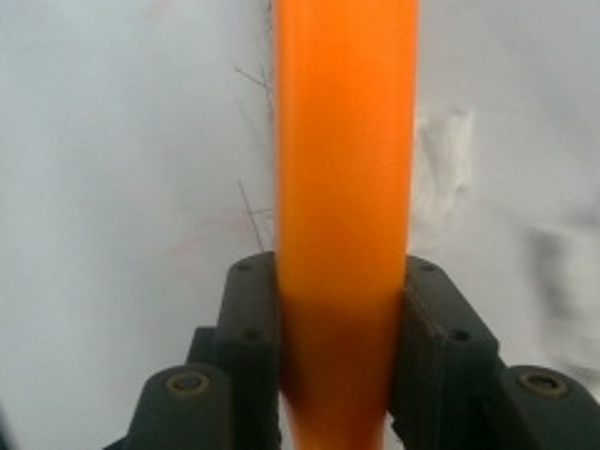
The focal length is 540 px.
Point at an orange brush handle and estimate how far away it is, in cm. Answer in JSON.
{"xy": [344, 8], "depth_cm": 8.0}
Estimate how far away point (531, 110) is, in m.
0.15
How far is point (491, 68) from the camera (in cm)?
15.0
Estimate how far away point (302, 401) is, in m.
0.09
